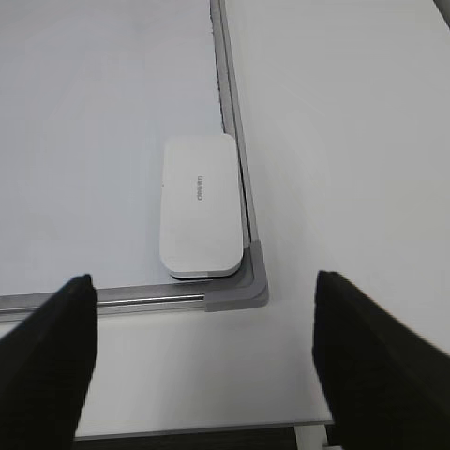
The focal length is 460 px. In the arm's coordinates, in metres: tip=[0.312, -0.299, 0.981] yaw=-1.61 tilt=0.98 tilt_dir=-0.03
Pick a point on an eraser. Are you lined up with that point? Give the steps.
Eraser: at (201, 207)
Spot straight below the gripper: (206, 416)
Error right in the image: about -0.002 m
Error up in the image: about 0.141 m
Image right, in the arm's axes = (cos(yaw), sin(yaw)) = (cos(-1.61), sin(-1.61)) = (-0.039, -0.999)
Image up, in the arm's axes = (-sin(yaw), cos(yaw)) = (0.999, -0.039)
Move = error right * image right + error up * image up = -0.002 * (-0.039, -0.999) + 0.141 * (0.999, -0.039) = (0.141, -0.004) m
Target = tip + move = (0.312, -0.299) + (0.141, -0.004) = (0.453, -0.303) m
Length of the move = sqrt(0.141^2 + (-0.004)^2) = 0.141 m
Lined up (within 0.02 m)? 0.141 >= 0.02, so no
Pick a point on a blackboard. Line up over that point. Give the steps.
Blackboard: at (93, 159)
Spot straight below the gripper: (206, 416)
Error right in the image: about -0.099 m
Error up in the image: about 0.216 m
Image right, in the arm's axes = (cos(yaw), sin(yaw)) = (cos(-1.61), sin(-1.61)) = (-0.039, -0.999)
Image up, in the arm's axes = (-sin(yaw), cos(yaw)) = (0.999, -0.039)
Move = error right * image right + error up * image up = -0.099 * (-0.039, -0.999) + 0.216 * (0.999, -0.039) = (0.220, 0.090) m
Target = tip + move = (0.312, -0.299) + (0.220, 0.090) = (0.532, -0.209) m
Length of the move = sqrt(0.220^2 + 0.090^2) = 0.238 m
Lined up before moving (within 0.02 m)? 0.238 >= 0.02, so no
